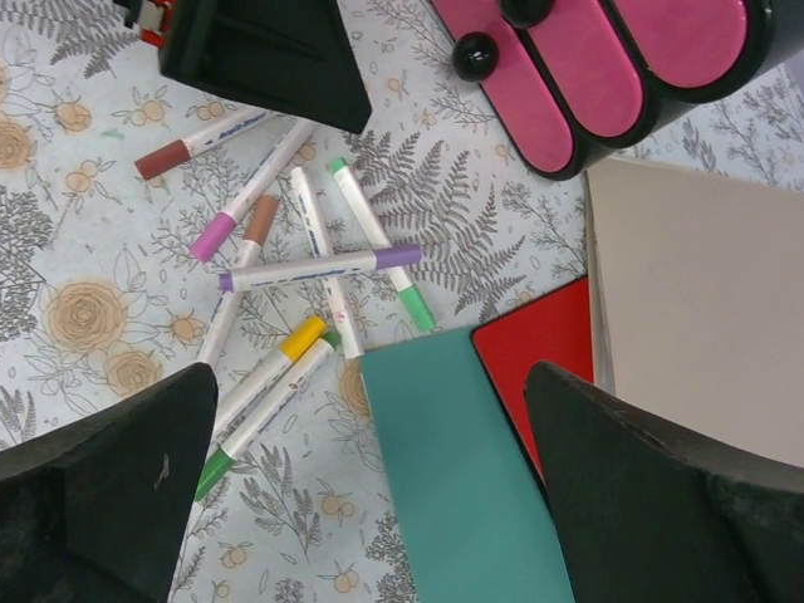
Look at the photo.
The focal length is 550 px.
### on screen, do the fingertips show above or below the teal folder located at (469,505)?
above

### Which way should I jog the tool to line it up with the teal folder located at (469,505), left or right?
right

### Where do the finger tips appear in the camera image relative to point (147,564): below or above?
above

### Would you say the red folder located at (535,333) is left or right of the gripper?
right

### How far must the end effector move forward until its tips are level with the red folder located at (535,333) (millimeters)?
141 millimeters

